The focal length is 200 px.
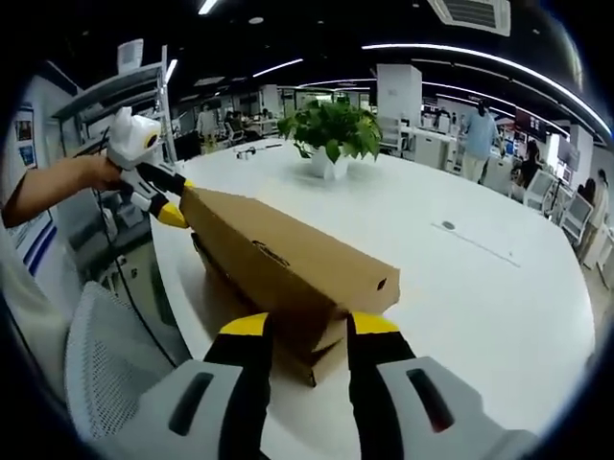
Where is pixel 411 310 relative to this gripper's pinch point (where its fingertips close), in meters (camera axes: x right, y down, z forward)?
(0.148, 0.076, 0.138)

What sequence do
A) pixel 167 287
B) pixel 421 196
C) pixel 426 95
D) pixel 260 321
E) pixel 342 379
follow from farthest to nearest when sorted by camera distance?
pixel 426 95
pixel 421 196
pixel 167 287
pixel 342 379
pixel 260 321

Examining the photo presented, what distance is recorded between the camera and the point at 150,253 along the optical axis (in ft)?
5.188

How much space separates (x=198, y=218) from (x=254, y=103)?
23.069 feet

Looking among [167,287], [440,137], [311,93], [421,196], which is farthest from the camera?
[311,93]

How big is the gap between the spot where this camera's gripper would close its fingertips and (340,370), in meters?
0.147

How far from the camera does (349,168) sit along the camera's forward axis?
85.0 centimetres

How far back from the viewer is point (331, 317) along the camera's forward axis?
9.9cm

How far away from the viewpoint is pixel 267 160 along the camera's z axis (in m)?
1.038

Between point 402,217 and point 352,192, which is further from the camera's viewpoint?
point 352,192

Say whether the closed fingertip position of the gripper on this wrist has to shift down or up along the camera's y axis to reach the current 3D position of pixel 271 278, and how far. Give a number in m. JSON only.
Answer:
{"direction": "up", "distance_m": 0.023}

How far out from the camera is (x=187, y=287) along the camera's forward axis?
1.048ft

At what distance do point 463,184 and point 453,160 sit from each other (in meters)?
2.308

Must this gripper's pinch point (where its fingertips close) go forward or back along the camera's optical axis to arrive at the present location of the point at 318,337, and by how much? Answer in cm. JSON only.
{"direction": "back", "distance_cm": 2.6}

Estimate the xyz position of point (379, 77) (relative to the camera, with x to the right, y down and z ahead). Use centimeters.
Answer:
(200.6, -421.5, 427.8)

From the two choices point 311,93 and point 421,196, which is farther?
point 311,93

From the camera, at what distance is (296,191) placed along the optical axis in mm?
654

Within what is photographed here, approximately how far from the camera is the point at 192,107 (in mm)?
4806

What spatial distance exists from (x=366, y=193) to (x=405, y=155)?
308.2cm

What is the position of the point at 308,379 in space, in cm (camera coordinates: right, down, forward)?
(0.0, 18.6, 19.4)

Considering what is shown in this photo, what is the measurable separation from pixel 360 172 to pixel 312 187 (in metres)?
0.245

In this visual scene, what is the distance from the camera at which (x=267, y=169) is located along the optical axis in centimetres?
88.9

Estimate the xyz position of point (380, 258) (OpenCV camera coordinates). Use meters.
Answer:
(0.140, 0.061, 0.372)

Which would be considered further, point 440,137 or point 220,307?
point 440,137

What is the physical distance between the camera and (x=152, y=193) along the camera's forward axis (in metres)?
0.213

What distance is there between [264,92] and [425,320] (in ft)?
23.837

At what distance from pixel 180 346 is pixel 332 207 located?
0.480 m
